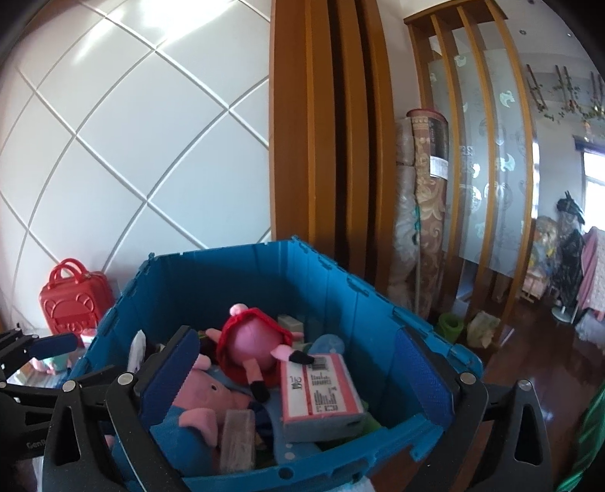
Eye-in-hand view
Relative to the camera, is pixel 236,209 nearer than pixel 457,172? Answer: yes
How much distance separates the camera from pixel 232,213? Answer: The depth is 77.1 centimeters.
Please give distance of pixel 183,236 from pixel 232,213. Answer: My estimate is 18.7 centimeters.
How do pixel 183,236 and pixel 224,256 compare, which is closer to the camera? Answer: Pixel 224,256, by the look of it.
